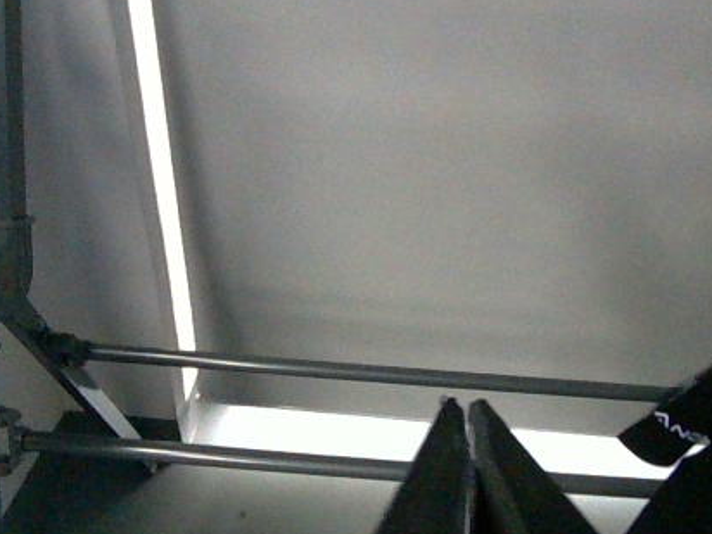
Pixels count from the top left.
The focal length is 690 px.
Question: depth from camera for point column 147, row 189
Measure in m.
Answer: 1.227

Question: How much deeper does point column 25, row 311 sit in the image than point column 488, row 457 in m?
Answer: 0.875

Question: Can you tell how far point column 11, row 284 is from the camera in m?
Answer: 0.913

